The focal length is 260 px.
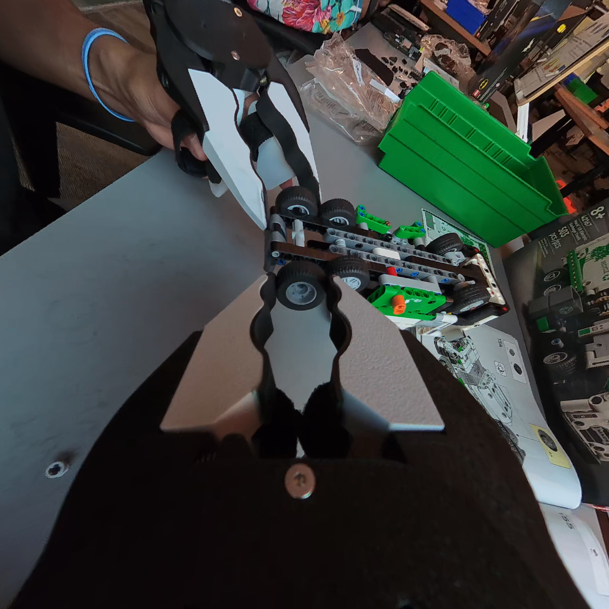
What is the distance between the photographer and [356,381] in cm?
7.4

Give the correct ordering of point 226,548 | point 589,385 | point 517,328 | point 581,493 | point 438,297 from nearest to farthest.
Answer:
point 226,548
point 438,297
point 581,493
point 589,385
point 517,328

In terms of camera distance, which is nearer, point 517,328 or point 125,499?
point 125,499

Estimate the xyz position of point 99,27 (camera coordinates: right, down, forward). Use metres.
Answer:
(-0.177, -0.240, 0.221)

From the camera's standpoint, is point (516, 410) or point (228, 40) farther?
point (516, 410)

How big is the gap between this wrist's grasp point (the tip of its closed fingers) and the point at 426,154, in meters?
0.37

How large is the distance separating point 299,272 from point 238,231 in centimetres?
15.1

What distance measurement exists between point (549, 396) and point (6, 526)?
1.587 ft

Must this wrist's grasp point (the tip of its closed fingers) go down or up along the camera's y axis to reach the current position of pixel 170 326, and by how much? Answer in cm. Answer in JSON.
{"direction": "down", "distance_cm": 3.2}

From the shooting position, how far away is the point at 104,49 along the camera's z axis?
218 mm

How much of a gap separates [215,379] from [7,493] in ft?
0.50

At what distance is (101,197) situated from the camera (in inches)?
8.62

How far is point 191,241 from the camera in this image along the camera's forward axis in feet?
0.77

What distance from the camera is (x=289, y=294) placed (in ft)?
0.49

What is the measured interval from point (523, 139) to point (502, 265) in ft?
2.61

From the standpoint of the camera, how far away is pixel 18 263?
0.17 m

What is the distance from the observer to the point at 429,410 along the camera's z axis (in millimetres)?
66

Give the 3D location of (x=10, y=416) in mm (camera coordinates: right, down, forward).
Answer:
(-161, 61, 140)

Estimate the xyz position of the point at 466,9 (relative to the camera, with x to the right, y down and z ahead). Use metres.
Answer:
(1.169, -2.126, 1.840)

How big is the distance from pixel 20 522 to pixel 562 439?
0.46 metres

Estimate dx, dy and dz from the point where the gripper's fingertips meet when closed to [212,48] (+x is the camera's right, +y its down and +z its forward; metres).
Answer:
(-0.058, -0.149, 0.011)

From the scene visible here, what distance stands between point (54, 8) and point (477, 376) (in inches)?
21.62

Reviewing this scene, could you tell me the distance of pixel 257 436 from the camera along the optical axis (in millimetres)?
176

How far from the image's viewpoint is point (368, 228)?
21.1cm

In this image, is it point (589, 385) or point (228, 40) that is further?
point (589, 385)

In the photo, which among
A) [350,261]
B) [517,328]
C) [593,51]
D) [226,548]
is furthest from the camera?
[593,51]

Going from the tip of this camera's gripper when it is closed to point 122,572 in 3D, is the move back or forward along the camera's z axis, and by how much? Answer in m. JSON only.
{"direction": "back", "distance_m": 0.113}
